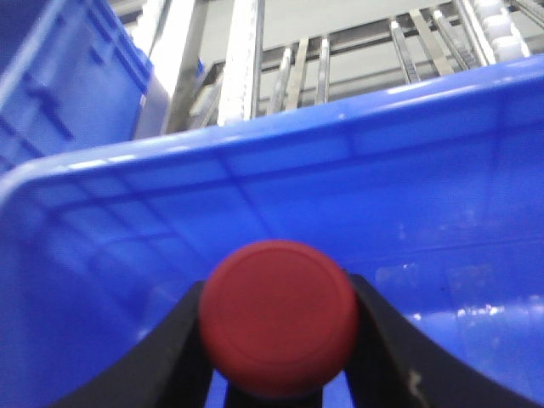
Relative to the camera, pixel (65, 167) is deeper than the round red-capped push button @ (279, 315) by 15.1 centimetres.
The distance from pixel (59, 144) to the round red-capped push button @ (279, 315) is 34.7 centimetres.
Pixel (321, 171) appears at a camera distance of 23.4 centimetres.
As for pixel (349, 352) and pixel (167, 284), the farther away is pixel (167, 284).
